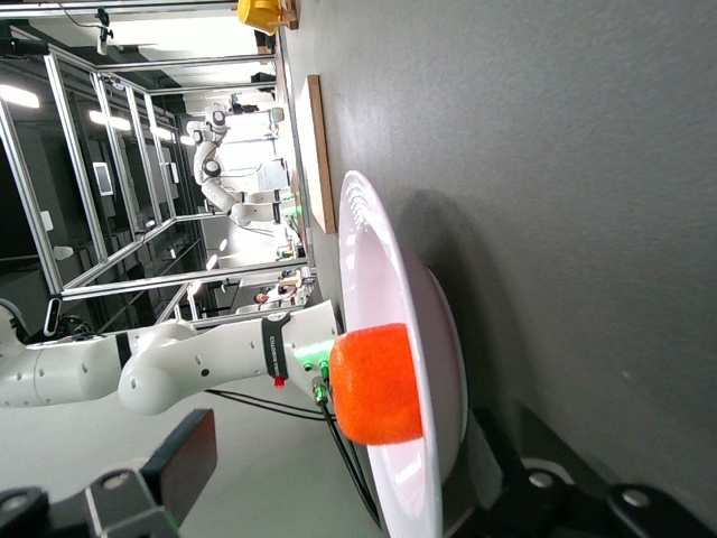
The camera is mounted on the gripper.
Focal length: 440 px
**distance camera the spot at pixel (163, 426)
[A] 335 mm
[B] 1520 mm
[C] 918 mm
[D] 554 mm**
C

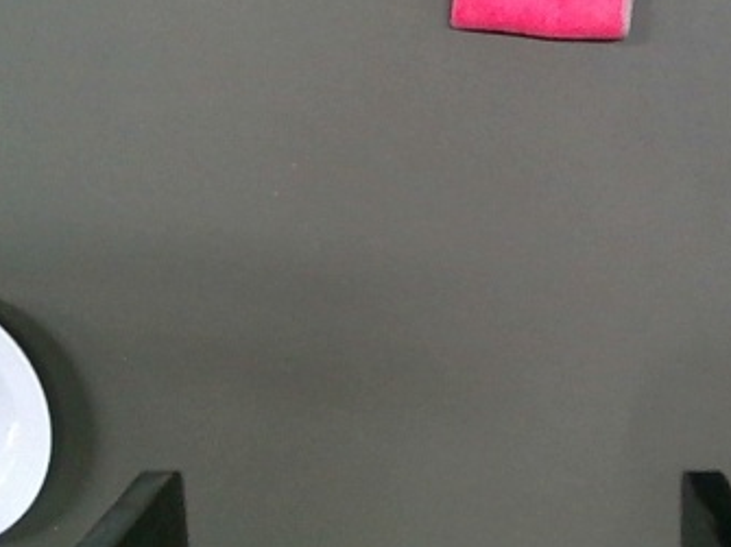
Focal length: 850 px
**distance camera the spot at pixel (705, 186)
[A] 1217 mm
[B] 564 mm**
B

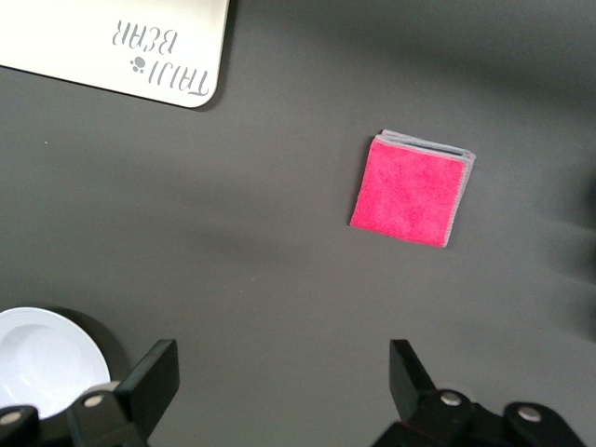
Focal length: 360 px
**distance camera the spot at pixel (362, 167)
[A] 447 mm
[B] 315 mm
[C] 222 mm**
A

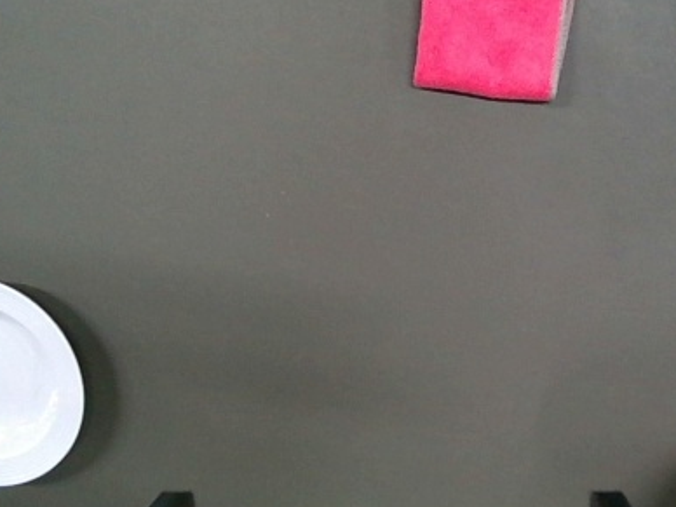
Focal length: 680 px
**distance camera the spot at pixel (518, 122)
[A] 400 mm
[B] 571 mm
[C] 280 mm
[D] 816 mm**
B

